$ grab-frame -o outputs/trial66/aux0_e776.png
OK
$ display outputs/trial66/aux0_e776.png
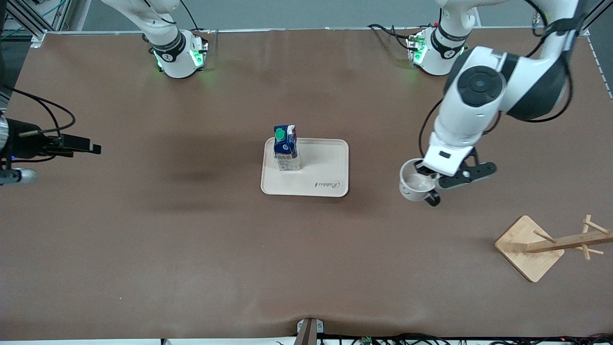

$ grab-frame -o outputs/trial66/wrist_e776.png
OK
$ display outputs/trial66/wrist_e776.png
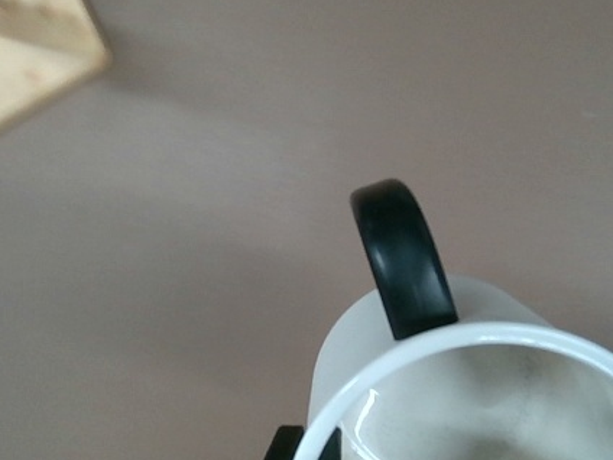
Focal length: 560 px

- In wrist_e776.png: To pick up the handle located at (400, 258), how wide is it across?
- 1.6 cm.
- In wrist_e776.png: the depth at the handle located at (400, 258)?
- 13.2 cm.
